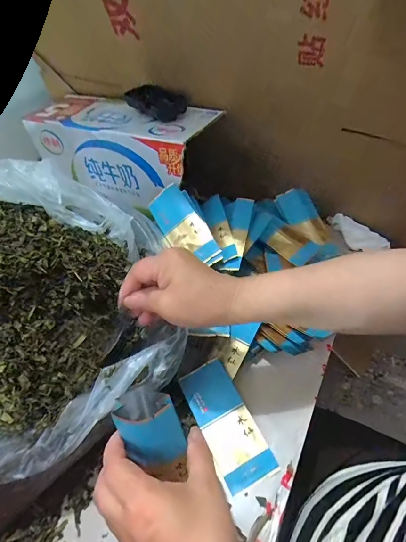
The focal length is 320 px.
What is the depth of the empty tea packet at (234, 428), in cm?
34.4
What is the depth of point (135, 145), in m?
0.499
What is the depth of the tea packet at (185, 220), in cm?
44.4
